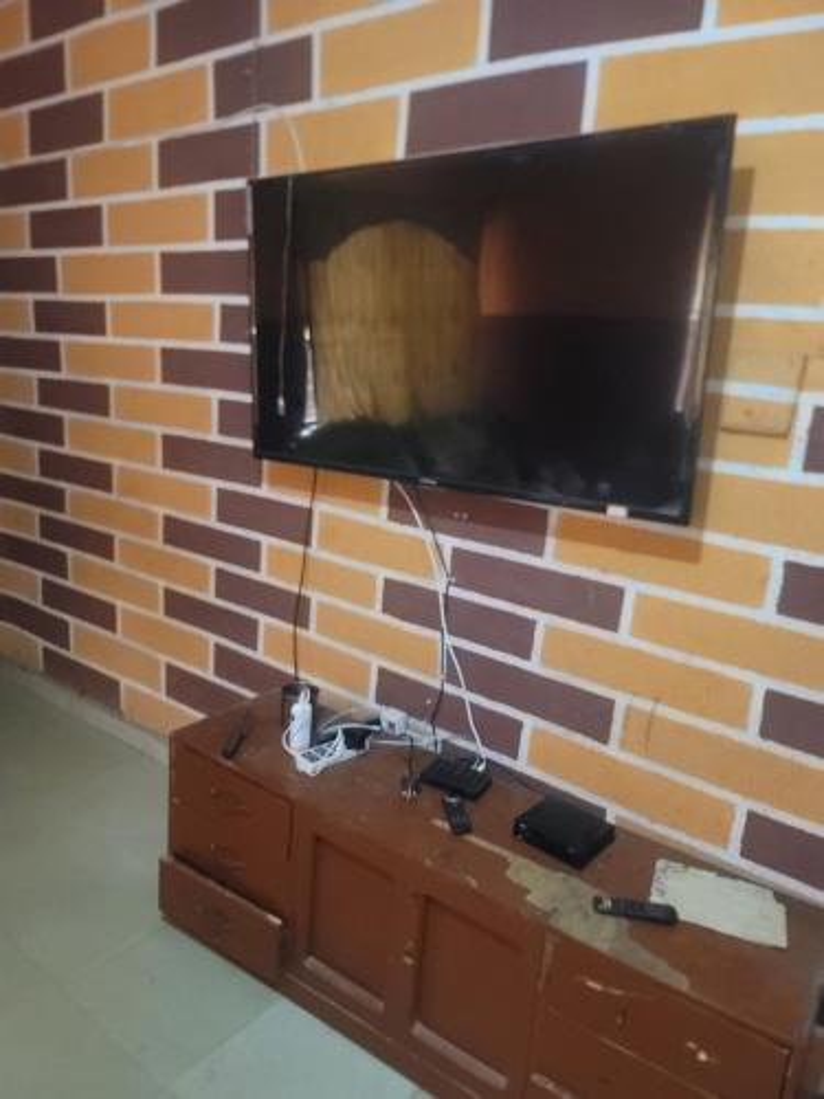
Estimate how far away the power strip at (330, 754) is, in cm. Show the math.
Opposite edges: (292, 759), (361, 752)
True span across the view ≈ 15.3 cm
Span in pixels = sqrt((361 - 292)^2 + (759 - 752)^2) = 69 px
Focal length ≈ 770 px
Depth = focal length * true span / span in pixels = 770 * 15.3 / 69 = 170.7 cm
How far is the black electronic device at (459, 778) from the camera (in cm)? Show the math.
Opposite edges: (424, 766), (491, 785)
True span across the view ≈ 15.0 cm
Span in pixels = sqrt((491 - 424)^2 + (785 - 766)^2) = 70 px
Depth = focal length * true span / span in pixels = 770 * 15.0 / 70 = 165.0 cm
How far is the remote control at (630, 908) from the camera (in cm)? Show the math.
Opposite edges: (592, 903), (678, 917)
True span across the view ≈ 14.7 cm
Span in pixels = sqrt((678 - 592)^2 + (917 - 903)^2) = 87 px
Depth = focal length * true span / span in pixels = 770 * 14.7 / 87 = 130.1 cm
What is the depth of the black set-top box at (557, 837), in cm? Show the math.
Opposite edges: (524, 810), (604, 851)
True span across the view ≈ 17.3 cm
Span in pixels = sqrt((604 - 524)^2 + (851 - 810)^2) = 90 px
Depth = focal length * true span / span in pixels = 770 * 17.3 / 90 = 148.0 cm
